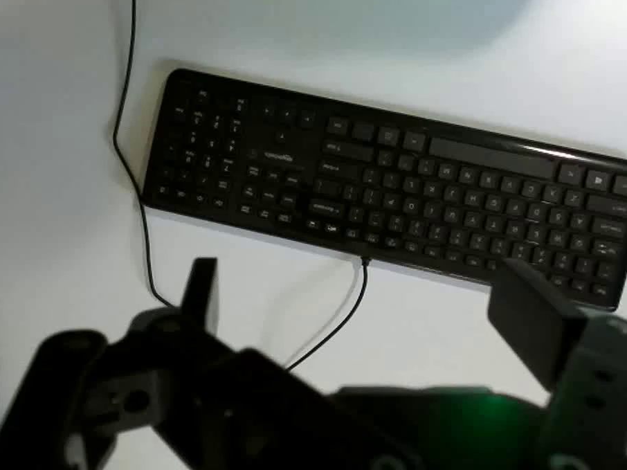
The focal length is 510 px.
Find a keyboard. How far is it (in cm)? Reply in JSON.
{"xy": [416, 192], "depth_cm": 47.0}
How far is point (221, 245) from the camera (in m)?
0.52
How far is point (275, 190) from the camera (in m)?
0.48
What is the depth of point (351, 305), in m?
0.51
